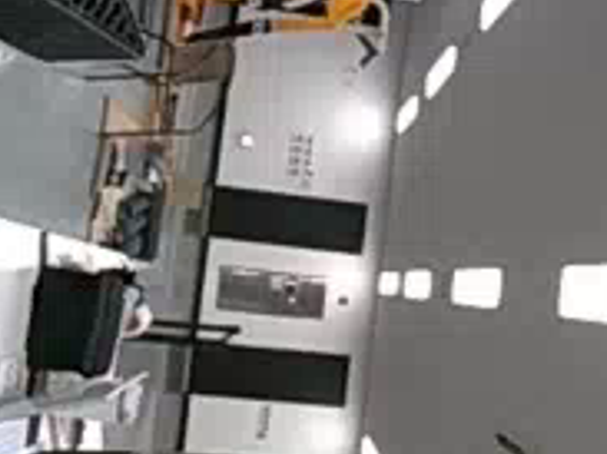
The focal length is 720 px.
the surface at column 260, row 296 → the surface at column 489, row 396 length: 5.2 m
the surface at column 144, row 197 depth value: 5.3 m
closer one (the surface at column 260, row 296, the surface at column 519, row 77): The surface at column 519, row 77
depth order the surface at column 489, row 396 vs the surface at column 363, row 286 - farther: The surface at column 363, row 286
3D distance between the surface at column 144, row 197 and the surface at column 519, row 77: 2.8 m
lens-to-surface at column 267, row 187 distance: 9.5 m
